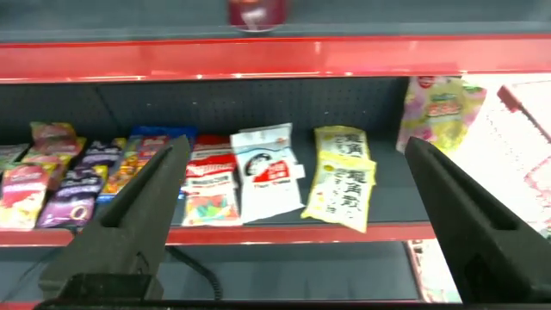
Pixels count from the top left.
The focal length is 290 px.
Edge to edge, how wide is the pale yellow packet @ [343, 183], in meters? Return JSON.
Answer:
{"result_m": 0.127}
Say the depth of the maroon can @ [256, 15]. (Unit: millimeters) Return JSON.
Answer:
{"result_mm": 280}
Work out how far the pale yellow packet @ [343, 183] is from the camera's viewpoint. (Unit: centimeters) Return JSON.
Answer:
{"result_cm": 64.3}
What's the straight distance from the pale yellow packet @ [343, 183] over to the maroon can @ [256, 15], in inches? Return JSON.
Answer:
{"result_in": 17.7}
